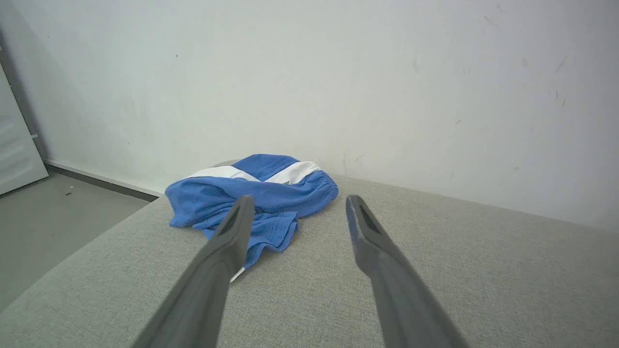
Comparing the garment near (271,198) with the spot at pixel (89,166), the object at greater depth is the spot at pixel (89,166).
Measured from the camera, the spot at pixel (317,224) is 13.4 in away.
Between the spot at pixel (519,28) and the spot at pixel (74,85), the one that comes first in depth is the spot at pixel (519,28).
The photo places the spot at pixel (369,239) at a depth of 3.1 in.
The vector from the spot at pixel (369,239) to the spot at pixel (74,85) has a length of 51.3 in.
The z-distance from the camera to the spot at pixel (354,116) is 23.8 in.
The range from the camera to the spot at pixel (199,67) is 27.3 in.
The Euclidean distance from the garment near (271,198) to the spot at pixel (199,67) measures 22.2 in.
